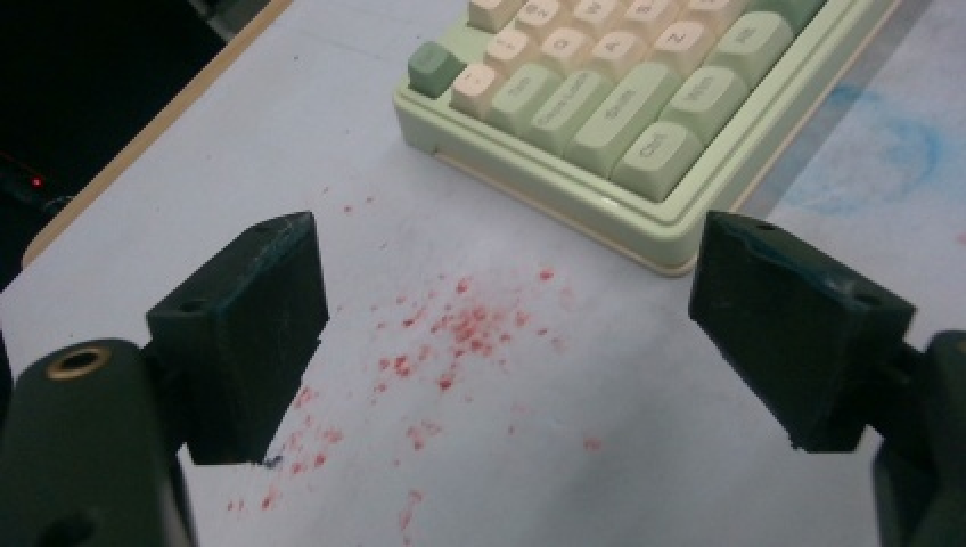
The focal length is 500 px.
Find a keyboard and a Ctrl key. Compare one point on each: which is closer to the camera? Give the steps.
Keyboard: at (623, 108), depth: about 15.4 cm
Ctrl key: at (438, 67), depth: about 19.3 cm
Depths: 15.4 < 19.3
Answer: keyboard
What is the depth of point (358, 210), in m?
0.229
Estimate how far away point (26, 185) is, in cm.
140.9
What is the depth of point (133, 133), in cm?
146.8
